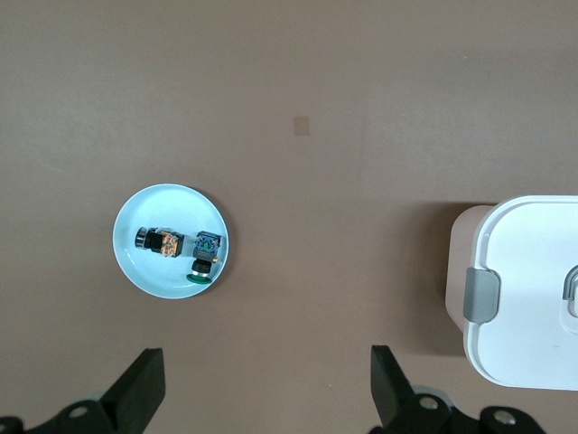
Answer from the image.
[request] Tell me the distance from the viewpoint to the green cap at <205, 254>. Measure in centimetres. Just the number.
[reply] 54
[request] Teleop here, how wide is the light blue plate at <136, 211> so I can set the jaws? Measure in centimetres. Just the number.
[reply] 19
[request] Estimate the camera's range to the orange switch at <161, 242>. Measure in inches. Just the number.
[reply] 21
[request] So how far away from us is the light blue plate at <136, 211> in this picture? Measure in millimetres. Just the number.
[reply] 564
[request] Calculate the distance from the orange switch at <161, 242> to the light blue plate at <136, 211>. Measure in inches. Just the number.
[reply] 3
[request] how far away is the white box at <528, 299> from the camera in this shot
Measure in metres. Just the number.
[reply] 0.41
